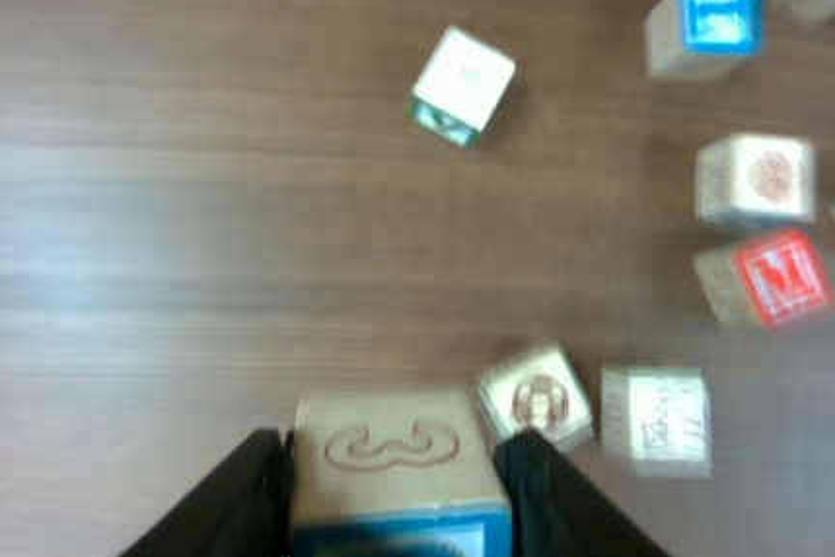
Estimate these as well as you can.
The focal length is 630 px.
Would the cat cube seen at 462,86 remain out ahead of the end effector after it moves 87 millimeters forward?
Yep.
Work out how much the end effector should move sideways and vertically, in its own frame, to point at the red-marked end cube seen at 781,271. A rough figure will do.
The gripper should go 0.15 meters right and 0.05 meters down.
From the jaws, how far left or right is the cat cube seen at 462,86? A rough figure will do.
From here, 0.02 meters right.
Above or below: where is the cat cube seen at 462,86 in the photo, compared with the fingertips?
In the photo, the cat cube seen at 462,86 is above the fingertips.
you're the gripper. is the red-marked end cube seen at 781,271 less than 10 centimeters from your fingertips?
Nope.
